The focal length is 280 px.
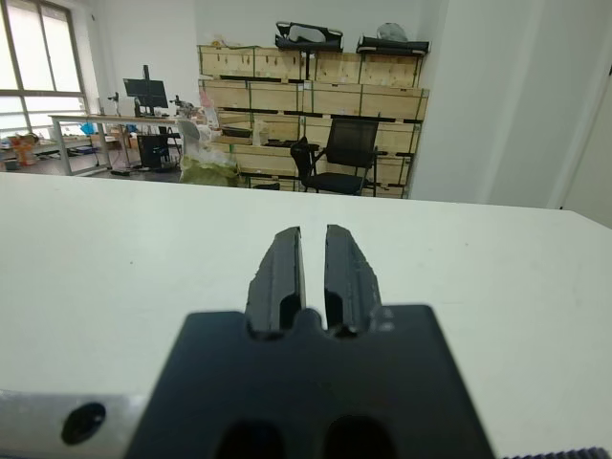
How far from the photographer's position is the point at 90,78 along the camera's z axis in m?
3.723

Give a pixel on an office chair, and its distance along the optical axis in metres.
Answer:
(343, 158), 2.512 metres

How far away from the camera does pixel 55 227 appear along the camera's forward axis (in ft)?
1.321

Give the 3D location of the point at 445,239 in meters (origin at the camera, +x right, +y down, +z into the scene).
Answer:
(0.203, -0.010, 0.447)

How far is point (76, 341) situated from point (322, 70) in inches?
124.60

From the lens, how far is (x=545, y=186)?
2.376 meters

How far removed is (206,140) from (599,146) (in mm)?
3286

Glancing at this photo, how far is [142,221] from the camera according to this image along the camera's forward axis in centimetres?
44.3

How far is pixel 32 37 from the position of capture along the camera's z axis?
3274mm

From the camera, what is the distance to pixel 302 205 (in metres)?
0.577

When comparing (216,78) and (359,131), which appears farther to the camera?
(216,78)

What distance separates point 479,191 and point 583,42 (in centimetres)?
126.9

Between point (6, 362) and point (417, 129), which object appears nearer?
point (6, 362)

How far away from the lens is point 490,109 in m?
2.304

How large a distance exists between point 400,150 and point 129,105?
3223 millimetres

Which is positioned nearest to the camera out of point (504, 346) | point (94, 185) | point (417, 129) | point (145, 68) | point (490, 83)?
point (504, 346)

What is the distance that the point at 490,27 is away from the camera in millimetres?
2115

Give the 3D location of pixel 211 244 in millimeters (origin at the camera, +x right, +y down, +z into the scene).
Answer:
(-140, -2, 381)
